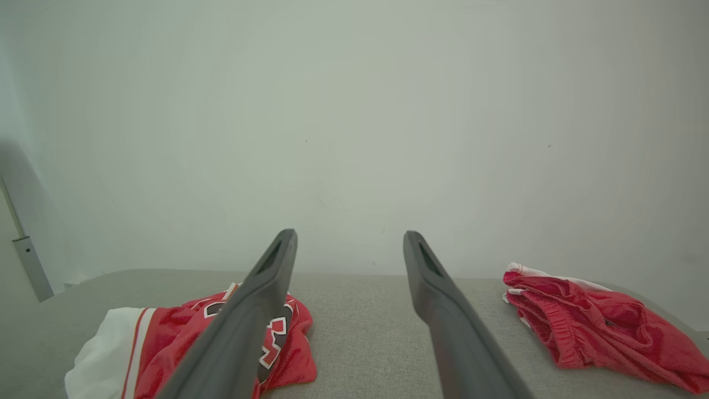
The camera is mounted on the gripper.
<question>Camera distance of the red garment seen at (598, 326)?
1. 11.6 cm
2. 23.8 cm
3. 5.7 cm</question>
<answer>2</answer>
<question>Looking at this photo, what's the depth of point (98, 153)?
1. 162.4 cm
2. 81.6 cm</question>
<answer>2</answer>
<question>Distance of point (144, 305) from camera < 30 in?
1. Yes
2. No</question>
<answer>1</answer>
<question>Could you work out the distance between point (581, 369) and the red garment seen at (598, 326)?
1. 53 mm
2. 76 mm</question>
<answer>1</answer>
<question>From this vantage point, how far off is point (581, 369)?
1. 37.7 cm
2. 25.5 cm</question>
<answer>2</answer>
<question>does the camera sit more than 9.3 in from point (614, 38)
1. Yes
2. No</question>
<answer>1</answer>
